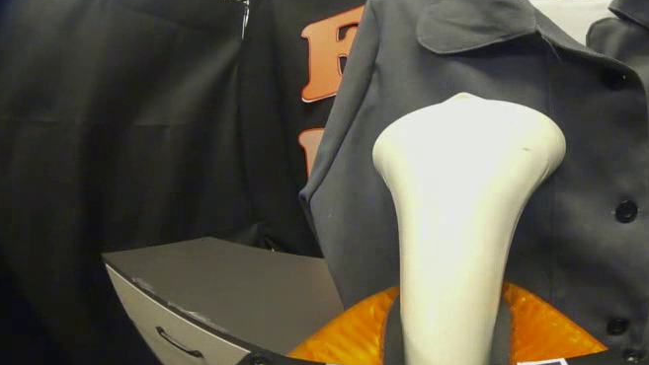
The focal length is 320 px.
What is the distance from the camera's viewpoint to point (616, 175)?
0.428 ft

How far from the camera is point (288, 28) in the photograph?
1057 mm

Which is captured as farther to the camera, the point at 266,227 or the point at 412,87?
the point at 266,227

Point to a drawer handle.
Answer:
(179, 346)

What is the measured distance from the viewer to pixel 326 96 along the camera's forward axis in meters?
0.970

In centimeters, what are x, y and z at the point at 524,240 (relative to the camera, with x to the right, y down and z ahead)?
(11.7, 4.4, 16.7)

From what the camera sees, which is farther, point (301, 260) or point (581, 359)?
point (301, 260)

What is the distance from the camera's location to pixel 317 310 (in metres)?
0.363

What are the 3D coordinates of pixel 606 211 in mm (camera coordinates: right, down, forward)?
(157, 25, 134)

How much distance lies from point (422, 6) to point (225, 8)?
1.198 meters

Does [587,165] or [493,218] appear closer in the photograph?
[493,218]

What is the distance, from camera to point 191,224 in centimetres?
98.4

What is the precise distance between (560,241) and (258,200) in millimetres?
1096

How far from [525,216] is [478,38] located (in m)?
0.141

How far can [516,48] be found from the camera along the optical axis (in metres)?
0.166

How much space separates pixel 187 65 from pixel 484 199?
3.693 ft

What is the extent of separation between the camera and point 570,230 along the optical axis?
0.147 metres

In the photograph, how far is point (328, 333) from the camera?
0.340 feet
